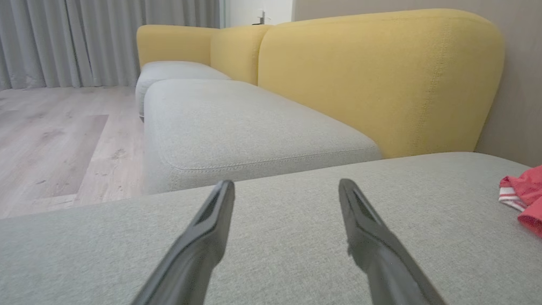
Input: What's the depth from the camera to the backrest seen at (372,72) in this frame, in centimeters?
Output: ~76.0 cm.
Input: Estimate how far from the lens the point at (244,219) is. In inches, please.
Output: ~10.5 in.
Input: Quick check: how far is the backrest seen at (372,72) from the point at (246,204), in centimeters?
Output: ~63.6 cm.
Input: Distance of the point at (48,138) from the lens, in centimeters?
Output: ~150.6 cm.
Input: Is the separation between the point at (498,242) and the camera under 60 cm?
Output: Yes.
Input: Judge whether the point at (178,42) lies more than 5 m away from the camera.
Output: No.
